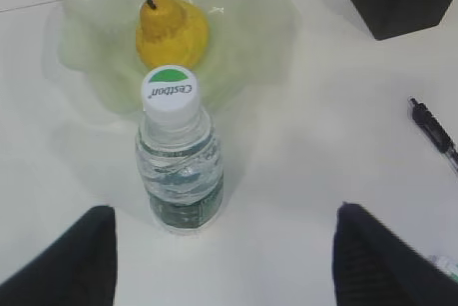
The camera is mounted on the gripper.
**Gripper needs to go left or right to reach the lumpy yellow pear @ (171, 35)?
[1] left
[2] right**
[1] left

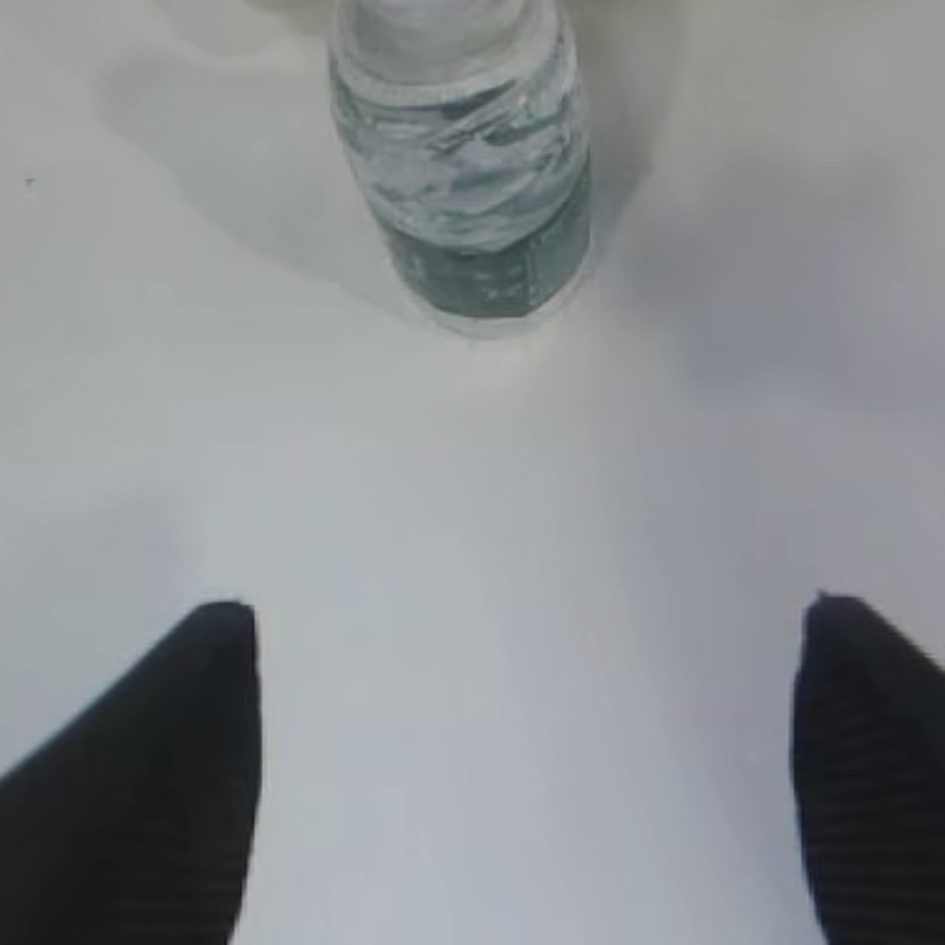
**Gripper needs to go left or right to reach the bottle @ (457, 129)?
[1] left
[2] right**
[1] left

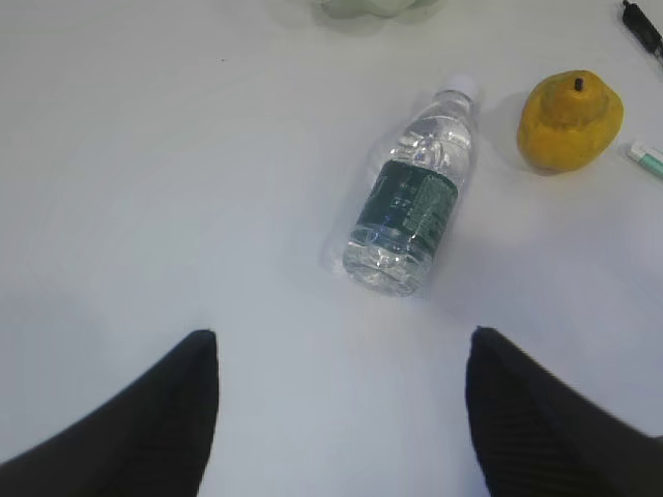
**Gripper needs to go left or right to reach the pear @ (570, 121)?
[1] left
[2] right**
[2] right

